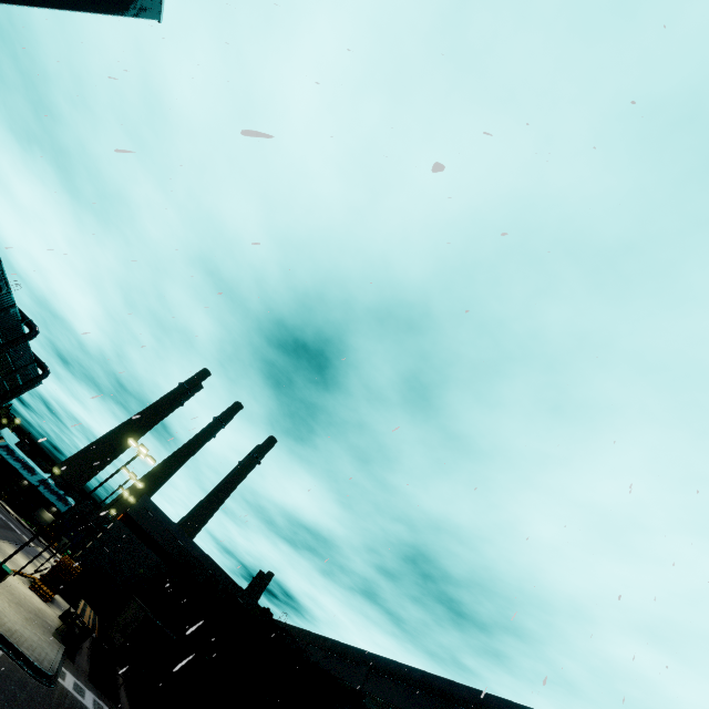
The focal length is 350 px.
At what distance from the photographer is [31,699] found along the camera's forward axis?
13.8m

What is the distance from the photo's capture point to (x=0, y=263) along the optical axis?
35.1m

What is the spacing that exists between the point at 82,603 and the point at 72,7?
123 feet

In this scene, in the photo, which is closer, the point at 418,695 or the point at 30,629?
the point at 30,629

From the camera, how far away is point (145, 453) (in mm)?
25062

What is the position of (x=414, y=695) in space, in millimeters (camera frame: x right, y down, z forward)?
(3899, 21996, 22891)

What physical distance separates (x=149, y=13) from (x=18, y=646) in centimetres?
2623

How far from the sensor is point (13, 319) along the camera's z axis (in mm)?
42906

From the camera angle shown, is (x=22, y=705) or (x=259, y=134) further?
(x=22, y=705)

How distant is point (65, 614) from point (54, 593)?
3.85 meters

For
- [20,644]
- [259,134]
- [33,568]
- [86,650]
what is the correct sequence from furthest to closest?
[33,568] > [86,650] > [20,644] > [259,134]

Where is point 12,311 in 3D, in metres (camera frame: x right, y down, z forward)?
(-40.25, -5.02, 41.75)

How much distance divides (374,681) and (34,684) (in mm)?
21039

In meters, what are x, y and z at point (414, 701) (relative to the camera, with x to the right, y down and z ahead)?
(3.84, 22.09, 22.55)

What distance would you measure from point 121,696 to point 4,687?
629 inches

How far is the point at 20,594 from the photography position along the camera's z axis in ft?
79.3

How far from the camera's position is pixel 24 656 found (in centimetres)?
1589

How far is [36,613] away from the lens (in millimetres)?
23281

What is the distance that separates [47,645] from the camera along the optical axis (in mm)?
19516

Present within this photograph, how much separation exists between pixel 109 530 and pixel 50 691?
27567mm

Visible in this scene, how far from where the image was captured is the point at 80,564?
36938mm

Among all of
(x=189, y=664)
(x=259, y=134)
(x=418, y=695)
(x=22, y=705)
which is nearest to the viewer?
(x=259, y=134)

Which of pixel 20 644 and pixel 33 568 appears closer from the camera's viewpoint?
pixel 20 644
